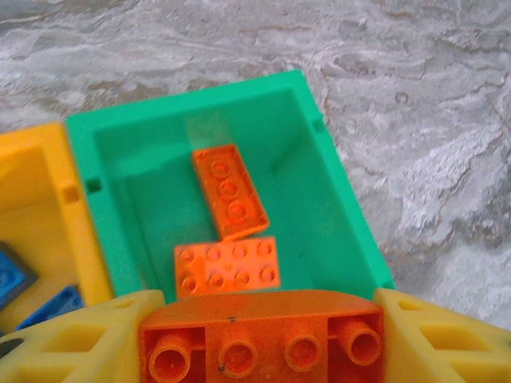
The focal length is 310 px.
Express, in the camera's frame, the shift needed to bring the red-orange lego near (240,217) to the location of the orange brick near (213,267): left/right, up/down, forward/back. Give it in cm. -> 1.6cm left, 3.0cm down, 1.0cm back.
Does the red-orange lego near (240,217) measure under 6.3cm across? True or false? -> True.
